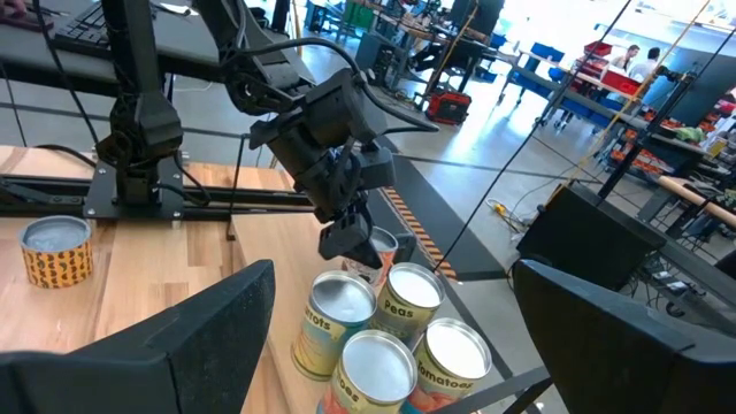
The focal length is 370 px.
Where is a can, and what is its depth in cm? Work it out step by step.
Location: (340, 304)
Opposite edges: (305, 374), (353, 278)
Size in the image = √((353 − 305)² + (374 − 278)²) = 107 px
Physical size ≈ 11.4 cm
Depth = focal length × physical size / size in the image = 370 × 11.4 / 107 = 39.4 cm
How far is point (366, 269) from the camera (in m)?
0.480
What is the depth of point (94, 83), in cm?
79.3
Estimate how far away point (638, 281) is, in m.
2.494
